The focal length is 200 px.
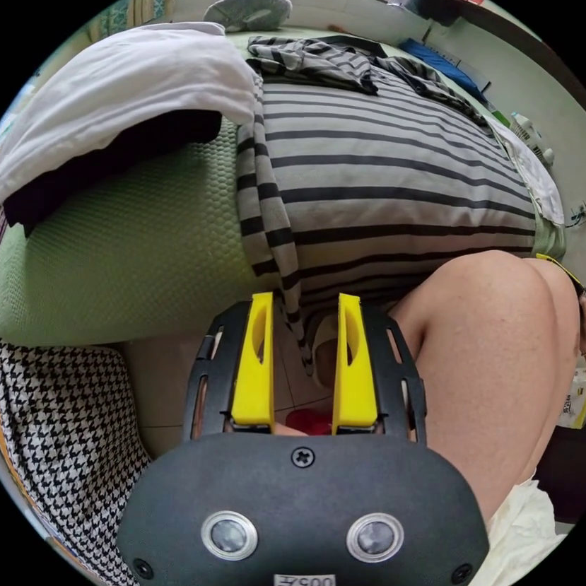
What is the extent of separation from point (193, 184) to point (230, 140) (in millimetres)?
66

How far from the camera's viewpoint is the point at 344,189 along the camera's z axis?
0.16m

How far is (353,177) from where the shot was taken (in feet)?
0.53

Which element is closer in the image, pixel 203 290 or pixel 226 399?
pixel 226 399

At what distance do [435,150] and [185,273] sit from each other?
1.070ft

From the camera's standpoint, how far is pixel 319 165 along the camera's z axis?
0.531 feet

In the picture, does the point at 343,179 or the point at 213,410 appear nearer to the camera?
the point at 213,410

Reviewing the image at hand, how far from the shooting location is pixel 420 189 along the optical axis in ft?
0.54

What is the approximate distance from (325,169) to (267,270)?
10.8 centimetres

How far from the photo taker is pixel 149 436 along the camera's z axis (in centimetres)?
51.7

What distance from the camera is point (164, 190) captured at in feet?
0.53

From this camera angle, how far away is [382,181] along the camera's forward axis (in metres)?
0.16

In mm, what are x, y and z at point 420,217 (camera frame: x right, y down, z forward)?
(127, -79, 168)

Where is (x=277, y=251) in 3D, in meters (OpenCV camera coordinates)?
(-0.013, -0.036, 0.167)

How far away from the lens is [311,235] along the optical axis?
0.563 feet

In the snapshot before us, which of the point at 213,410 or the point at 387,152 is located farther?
the point at 387,152

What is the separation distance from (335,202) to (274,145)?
84mm

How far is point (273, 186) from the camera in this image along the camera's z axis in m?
0.15

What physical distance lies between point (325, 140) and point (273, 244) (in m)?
0.12

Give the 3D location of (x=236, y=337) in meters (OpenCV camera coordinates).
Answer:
(-0.027, 0.021, 0.090)

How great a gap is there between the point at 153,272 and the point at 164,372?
1.971ft
